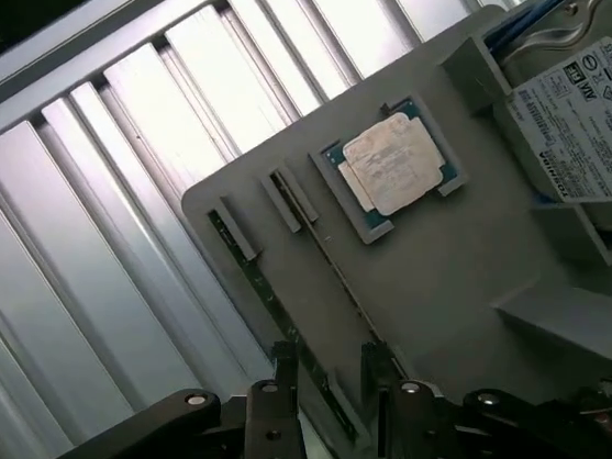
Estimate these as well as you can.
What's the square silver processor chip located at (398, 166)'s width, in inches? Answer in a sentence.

In reality, the square silver processor chip located at (398, 166) is 1.9 inches wide.

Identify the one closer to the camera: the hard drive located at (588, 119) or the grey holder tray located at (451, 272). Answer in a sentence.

When the hard drive located at (588, 119) and the grey holder tray located at (451, 272) are compared by distance to the camera, the closer is the hard drive.

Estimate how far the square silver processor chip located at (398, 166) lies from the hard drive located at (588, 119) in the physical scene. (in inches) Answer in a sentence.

The vector from the hard drive located at (588, 119) to the square silver processor chip located at (398, 166) has a length of 3.3 inches.

